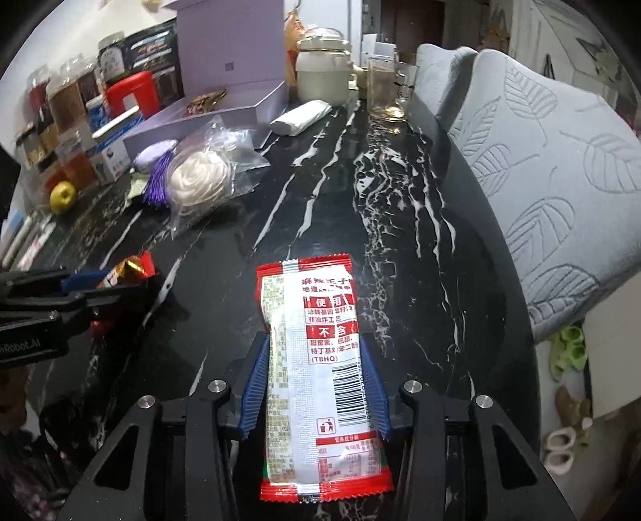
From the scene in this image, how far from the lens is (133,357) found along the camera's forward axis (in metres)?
0.121

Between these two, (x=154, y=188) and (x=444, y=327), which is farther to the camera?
(x=154, y=188)

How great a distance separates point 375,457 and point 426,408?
0.037 meters

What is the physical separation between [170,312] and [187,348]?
0.030 m

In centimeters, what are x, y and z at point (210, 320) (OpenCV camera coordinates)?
(-6.4, 2.8, 13.9)

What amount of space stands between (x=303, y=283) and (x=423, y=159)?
0.779 feet

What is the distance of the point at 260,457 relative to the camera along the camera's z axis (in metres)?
0.093

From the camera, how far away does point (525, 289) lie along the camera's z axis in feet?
0.587

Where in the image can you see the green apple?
[63, 196]

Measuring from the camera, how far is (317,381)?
10.4cm

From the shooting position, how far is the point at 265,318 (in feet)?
0.420

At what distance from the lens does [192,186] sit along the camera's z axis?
0.182 metres

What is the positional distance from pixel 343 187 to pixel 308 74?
28.9cm

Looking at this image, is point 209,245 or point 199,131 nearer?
point 209,245

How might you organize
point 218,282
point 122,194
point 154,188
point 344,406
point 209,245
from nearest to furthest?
point 344,406
point 218,282
point 209,245
point 154,188
point 122,194

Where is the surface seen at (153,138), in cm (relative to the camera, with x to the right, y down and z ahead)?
(-22.3, -18.6, 24.9)

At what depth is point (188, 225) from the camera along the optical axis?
18.5 cm

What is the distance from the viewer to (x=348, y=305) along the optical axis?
12.9cm
